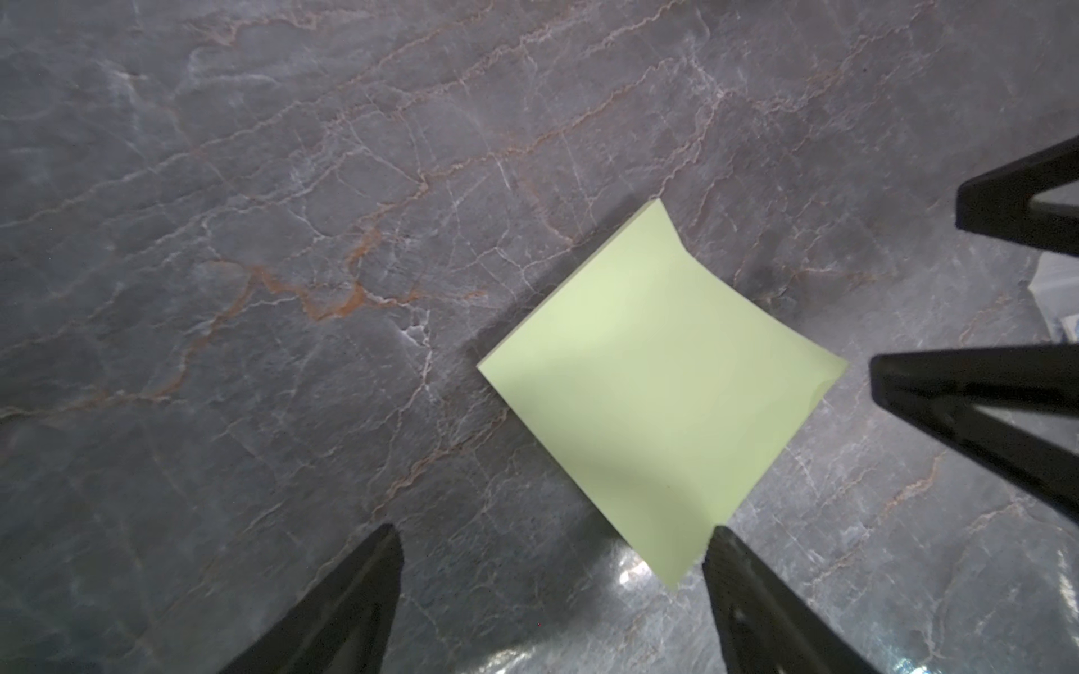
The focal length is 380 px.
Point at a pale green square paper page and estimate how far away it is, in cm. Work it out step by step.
Location: (661, 385)
Opposite edges: (550, 295), (759, 477)
Apparent span = √((759 - 550)² + (477 - 295)²) = 277 px
True span ≈ 8.9 cm
Distance = focal length × true span / apparent span = 380 × 8.9 / 277 = 12.2 cm
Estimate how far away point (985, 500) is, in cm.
14.9
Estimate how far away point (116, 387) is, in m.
0.093
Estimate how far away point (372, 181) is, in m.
0.113
